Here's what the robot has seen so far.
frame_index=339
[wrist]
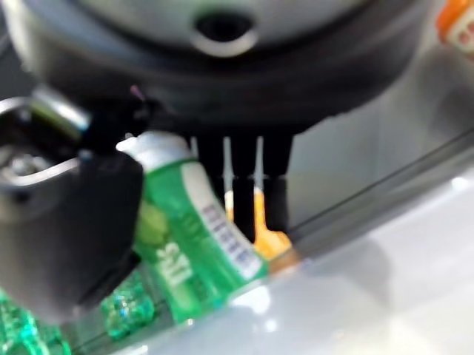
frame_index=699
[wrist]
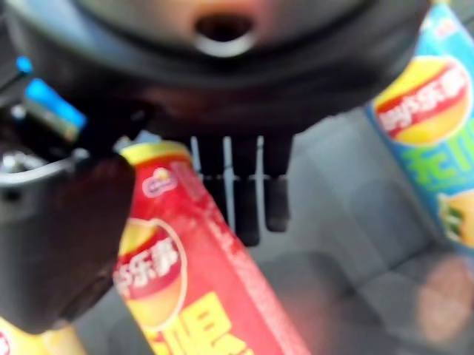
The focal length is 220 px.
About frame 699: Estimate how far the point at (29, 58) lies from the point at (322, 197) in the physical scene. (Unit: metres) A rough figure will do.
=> My estimate is 0.26 meters.
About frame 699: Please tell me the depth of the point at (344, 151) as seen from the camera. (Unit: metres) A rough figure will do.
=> The depth is 0.27 meters.
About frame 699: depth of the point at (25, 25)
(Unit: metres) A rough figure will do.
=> 0.04 meters from the camera.
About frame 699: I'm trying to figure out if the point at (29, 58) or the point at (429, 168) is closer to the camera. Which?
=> The point at (29, 58).
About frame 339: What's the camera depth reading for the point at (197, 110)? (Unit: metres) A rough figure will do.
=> Approximately 0.06 meters.
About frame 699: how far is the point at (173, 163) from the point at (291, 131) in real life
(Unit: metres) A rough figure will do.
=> The distance is about 0.05 meters.
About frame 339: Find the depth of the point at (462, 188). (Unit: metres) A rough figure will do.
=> Estimated at 0.07 meters.
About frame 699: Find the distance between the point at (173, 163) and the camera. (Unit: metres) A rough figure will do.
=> Close to 0.09 meters.
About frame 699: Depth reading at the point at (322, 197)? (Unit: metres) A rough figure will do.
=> Roughly 0.26 meters from the viewpoint.
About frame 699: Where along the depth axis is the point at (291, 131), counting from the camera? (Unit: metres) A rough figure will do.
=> It's roughly 0.08 meters from the lens.
